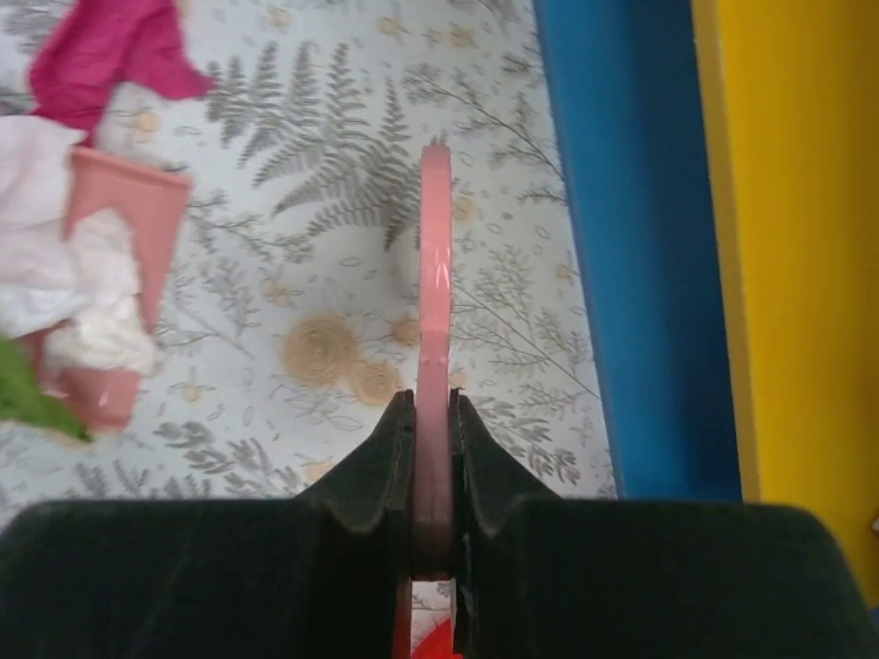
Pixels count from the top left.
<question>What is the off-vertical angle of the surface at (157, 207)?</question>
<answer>84°.</answer>
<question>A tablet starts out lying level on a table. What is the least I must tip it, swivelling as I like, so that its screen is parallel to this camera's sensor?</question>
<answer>16°.</answer>
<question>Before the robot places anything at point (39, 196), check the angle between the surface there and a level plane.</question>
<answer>42°.</answer>
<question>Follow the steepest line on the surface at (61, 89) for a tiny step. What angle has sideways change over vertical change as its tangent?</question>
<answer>73°.</answer>
